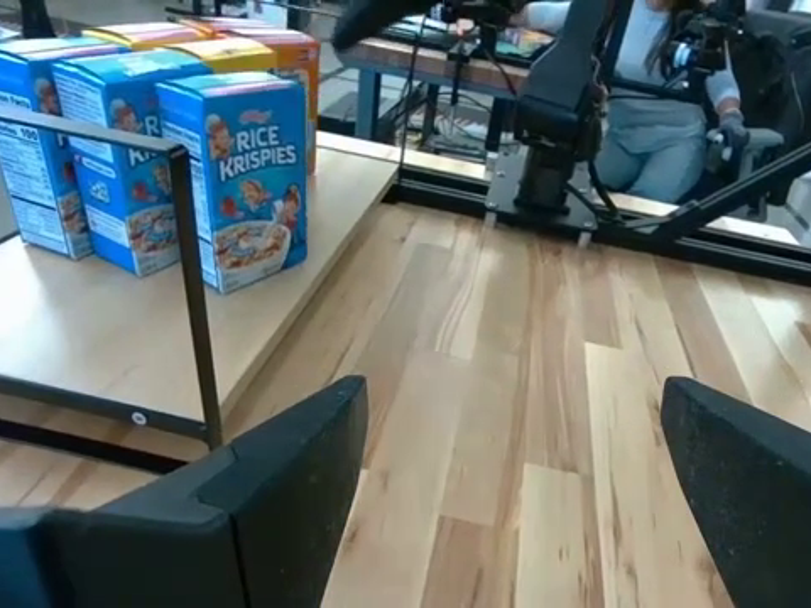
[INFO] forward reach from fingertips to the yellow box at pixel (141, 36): 308 millimetres
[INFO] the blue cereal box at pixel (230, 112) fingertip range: 276 millimetres
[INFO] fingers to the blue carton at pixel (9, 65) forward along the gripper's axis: 218 millimetres
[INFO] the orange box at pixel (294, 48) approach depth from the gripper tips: 388 millimetres
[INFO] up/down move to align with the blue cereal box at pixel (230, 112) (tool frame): Up: 55 millimetres
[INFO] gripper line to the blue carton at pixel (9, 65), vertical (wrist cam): Up: 79 millimetres
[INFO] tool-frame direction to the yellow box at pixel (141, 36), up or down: Up
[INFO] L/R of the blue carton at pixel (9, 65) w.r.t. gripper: Left
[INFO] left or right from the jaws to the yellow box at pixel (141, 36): Left
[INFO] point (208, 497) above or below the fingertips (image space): Below
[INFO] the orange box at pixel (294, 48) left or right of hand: Left
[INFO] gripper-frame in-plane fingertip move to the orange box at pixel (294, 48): Left: 156 millimetres and up: 104 millimetres
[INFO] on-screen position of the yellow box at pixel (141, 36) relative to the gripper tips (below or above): Above
